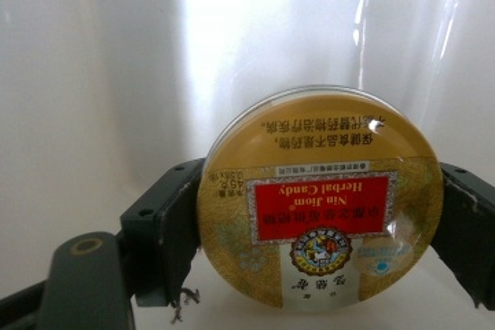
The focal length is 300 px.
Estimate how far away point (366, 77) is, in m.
0.144
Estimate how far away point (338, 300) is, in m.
0.092
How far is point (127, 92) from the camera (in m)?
0.133
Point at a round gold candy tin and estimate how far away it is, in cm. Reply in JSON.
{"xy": [319, 197], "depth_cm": 7.9}
